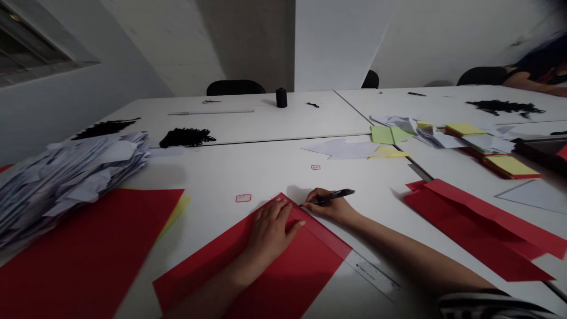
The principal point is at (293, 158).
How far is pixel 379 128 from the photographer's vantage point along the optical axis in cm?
57.7

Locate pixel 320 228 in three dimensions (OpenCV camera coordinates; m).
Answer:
(0.060, 0.202, 0.306)

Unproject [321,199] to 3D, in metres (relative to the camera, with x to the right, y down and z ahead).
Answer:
(0.061, 0.111, 0.295)

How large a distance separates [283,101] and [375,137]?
0.490 m

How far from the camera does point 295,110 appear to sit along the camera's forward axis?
706mm

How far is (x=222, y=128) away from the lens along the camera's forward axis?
0.582 metres

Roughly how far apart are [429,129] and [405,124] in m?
0.081

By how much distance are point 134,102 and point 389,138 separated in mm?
1382

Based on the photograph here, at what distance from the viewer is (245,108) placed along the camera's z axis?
714mm

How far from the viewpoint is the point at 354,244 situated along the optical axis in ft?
0.929

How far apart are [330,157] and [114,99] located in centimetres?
189.0

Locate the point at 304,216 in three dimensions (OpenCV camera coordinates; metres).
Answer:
(0.028, 0.175, 0.325)

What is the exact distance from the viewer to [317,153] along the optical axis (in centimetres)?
48.0

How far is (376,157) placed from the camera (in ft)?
1.557

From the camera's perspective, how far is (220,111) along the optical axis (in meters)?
0.691

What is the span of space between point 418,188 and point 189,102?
1.128m

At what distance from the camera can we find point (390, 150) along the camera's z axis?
0.505 m

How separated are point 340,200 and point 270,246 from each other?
0.172 metres
